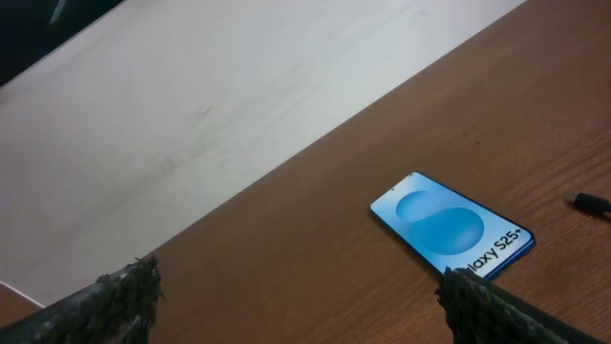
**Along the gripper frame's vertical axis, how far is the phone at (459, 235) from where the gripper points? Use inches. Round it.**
down: 4 in

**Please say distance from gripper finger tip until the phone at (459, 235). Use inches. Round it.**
about 9 in

